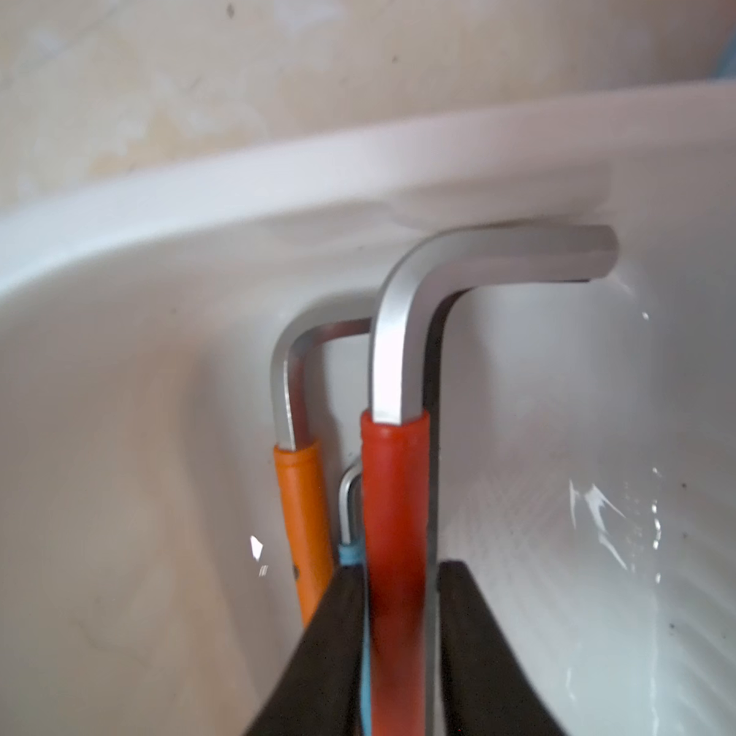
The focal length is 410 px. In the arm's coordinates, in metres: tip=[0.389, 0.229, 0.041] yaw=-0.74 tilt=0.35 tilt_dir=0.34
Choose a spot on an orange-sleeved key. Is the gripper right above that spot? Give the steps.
Orange-sleeved key: pixel (303, 509)
Spot straight below the gripper: (413, 603)
Gap right in the image ≈ -0.024 m
Gap up in the image ≈ 0.019 m
Image right, in the arm's axes = (cos(yaw), sin(yaw)) = (cos(-0.74), sin(-0.74)) = (0.738, -0.674)
Image up, in the arm's axes = (-sin(yaw), cos(yaw)) = (0.674, 0.738)
Move = gap right × image right + gap up × image up = -0.024 × (0.738, -0.674) + 0.019 × (0.674, 0.738) = (-0.005, 0.030) m
Goal = tip + move = (0.389, 0.229) + (-0.005, 0.030) = (0.384, 0.259) m
Length of the move = √((-0.005)² + 0.030²) = 0.030 m
Lined up (within 0.02 m)? 0.030 ≥ 0.02, so no
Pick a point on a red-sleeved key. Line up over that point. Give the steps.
Red-sleeved key: pixel (392, 509)
Spot straight below the gripper: (413, 603)
Gap right in the image ≈ -0.007 m
Gap up in the image ≈ 0.028 m
Image right, in the arm's axes = (cos(yaw), sin(yaw)) = (cos(-0.74), sin(-0.74)) = (0.738, -0.674)
Image up, in the arm's axes = (-sin(yaw), cos(yaw)) = (0.674, 0.738)
Move = gap right × image right + gap up × image up = -0.007 × (0.738, -0.674) + 0.028 × (0.674, 0.738) = (0.014, 0.025) m
Goal = tip + move = (0.389, 0.229) + (0.014, 0.025) = (0.403, 0.254) m
Length of the move = √(0.014² + 0.025²) = 0.029 m
Lined up already (within 0.02 m)? 0.029 ≥ 0.02, so no
